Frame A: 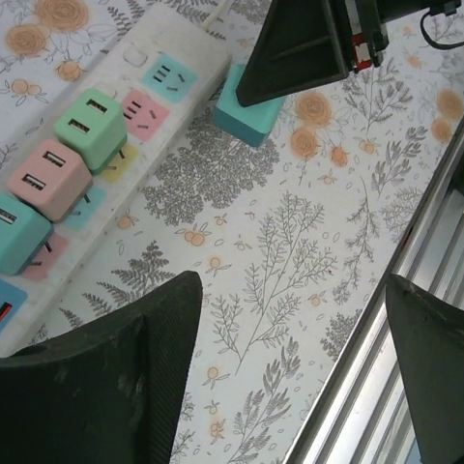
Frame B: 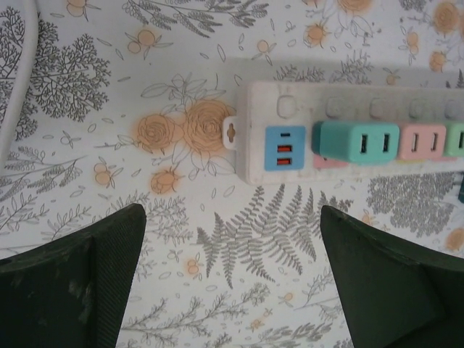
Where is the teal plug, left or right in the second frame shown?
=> right
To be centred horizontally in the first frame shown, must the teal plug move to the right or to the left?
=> right
